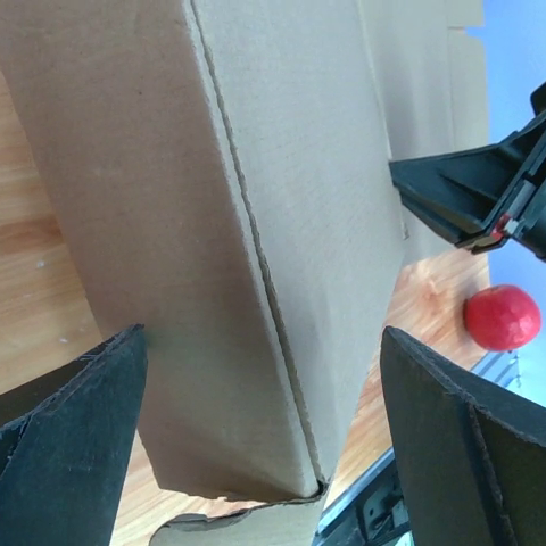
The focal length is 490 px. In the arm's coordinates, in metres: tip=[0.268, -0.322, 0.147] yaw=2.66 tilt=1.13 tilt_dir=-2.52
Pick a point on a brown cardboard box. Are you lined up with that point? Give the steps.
Brown cardboard box: pixel (196, 102)
Going straight down, the gripper lands at: (69, 318)
Gap right in the image ≈ -0.036 m, after correcting for the viewing angle (in raw pixels, the point is right of the landing spot)
Gap up in the image ≈ 0.057 m
Image right, in the arm's axes = (cos(yaw), sin(yaw)) = (cos(2.66), sin(2.66)) = (-0.886, 0.463)
Image up, in the arm's axes = (-sin(yaw), cos(yaw)) = (-0.463, -0.886)
Move = gap right · image right + gap up · image up = -0.036 · (-0.886, 0.463) + 0.057 · (-0.463, -0.886) = (0.006, -0.067) m
Target = tip + move = (0.268, -0.322) + (0.006, -0.067) = (0.274, -0.389) m
Length of the move = √(0.006² + (-0.067)²) = 0.067 m
Lined up (within 0.02 m)? 0.067 ≥ 0.02, so no
